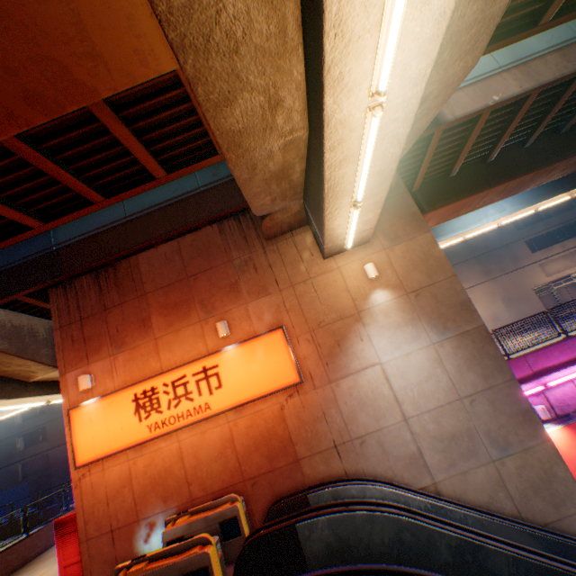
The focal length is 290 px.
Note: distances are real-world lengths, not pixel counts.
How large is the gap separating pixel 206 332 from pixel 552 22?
1240cm

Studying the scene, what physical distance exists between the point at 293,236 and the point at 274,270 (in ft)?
4.18

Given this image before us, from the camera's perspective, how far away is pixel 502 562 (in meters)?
4.61

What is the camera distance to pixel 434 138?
1017 cm

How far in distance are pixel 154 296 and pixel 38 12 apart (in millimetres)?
7170

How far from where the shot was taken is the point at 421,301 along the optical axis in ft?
26.9

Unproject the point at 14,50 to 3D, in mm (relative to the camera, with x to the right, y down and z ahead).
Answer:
(-3084, -2678, 3252)

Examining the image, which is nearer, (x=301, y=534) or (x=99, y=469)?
(x=301, y=534)

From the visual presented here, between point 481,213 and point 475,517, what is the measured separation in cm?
1695

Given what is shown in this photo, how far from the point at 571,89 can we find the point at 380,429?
13666 mm

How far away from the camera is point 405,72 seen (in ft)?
11.8

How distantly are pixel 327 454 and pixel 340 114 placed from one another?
759 cm

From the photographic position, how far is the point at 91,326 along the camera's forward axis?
364 inches

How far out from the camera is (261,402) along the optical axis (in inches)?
316

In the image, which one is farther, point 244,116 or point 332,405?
point 332,405

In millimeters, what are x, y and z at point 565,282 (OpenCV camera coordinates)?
(31995, -674, 33188)

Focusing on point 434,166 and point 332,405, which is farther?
point 434,166

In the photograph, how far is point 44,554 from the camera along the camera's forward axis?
12938 mm

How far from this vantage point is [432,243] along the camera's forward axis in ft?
28.2

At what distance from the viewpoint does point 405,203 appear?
29.6ft

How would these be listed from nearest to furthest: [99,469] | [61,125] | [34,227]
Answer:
[61,125]
[34,227]
[99,469]

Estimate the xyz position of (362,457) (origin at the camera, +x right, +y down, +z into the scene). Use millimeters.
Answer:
(1900, 4342, 7371)

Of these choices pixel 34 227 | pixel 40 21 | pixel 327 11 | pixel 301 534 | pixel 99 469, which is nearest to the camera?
pixel 327 11
